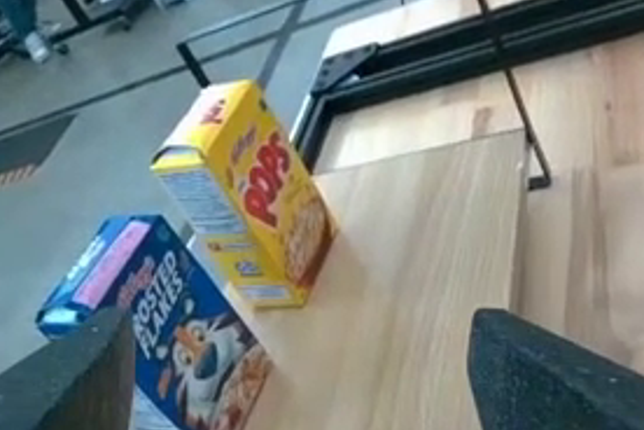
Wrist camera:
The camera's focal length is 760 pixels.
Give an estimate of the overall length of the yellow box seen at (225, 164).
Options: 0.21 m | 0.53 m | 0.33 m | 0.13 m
0.13 m
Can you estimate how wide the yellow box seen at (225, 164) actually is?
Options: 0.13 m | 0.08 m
0.08 m
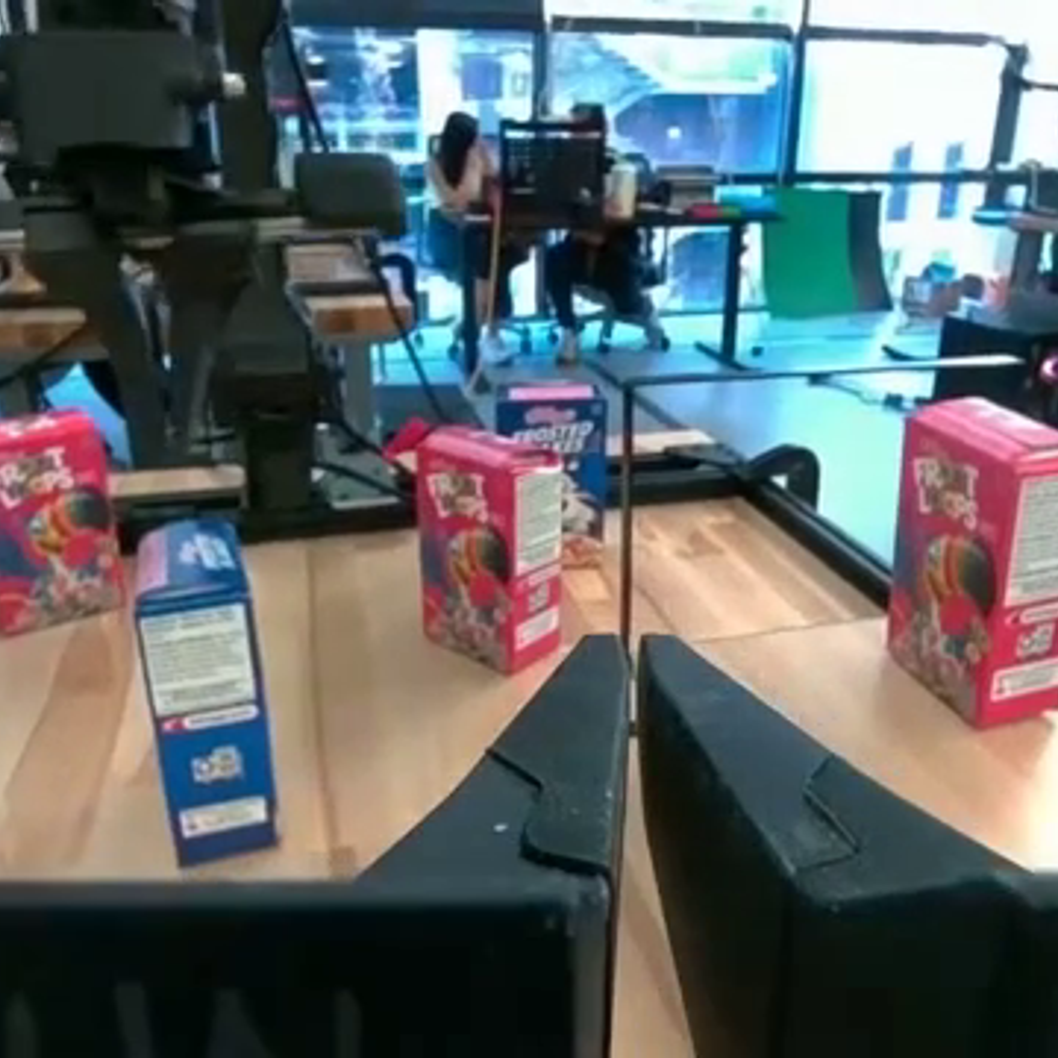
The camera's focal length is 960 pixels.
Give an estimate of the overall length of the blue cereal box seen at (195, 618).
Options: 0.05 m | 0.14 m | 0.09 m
0.14 m
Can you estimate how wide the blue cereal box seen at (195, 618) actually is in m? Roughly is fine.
0.04 m
